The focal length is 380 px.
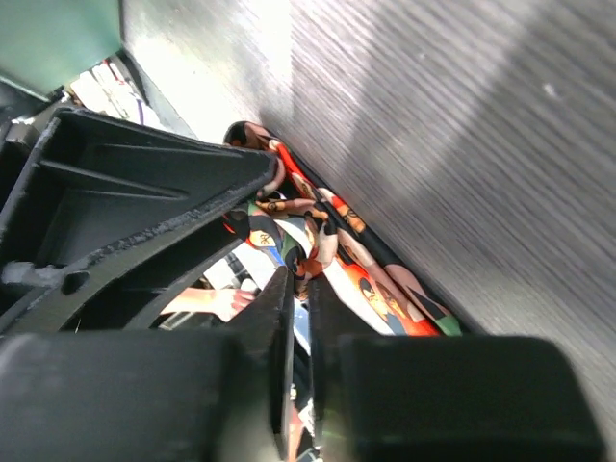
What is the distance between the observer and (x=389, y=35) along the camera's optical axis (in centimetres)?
6.9

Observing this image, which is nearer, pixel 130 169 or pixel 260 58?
pixel 260 58

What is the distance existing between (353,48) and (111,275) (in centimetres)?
10.5

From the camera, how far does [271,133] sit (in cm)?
15.6

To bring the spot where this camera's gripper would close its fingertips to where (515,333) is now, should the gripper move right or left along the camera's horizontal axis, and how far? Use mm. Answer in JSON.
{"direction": "right", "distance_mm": 56}

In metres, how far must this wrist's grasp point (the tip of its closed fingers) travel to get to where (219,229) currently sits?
0.04

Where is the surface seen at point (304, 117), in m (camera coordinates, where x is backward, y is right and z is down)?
(-0.122, -0.002, -0.036)

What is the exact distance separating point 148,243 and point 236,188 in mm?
37

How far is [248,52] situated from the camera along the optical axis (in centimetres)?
12.6

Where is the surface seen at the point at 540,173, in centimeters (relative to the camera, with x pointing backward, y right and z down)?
(-6.1, 3.7, -0.9)

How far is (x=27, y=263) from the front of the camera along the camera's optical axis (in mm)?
119

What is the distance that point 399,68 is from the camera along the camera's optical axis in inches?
2.85

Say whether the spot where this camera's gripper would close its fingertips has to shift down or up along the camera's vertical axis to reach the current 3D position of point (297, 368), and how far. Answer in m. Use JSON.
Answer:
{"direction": "down", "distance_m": 0.357}

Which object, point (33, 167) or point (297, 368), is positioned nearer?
point (33, 167)

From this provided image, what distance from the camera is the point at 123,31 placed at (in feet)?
0.98

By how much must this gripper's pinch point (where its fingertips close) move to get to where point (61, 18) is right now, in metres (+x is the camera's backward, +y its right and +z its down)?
(-0.067, -0.141, -0.141)

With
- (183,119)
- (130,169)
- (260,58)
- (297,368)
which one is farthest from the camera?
(297,368)

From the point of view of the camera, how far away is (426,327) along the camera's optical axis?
5.01 inches

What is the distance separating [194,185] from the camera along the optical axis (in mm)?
142

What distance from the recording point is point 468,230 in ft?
0.28

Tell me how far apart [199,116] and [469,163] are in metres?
0.22

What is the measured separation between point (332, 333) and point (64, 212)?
0.369 ft

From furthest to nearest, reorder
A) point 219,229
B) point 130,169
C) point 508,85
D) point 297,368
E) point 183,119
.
point 297,368, point 183,119, point 219,229, point 130,169, point 508,85

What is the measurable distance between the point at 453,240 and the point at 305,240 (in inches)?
2.37

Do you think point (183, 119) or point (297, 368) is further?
point (297, 368)

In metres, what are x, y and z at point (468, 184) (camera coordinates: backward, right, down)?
(-0.077, 0.032, -0.009)
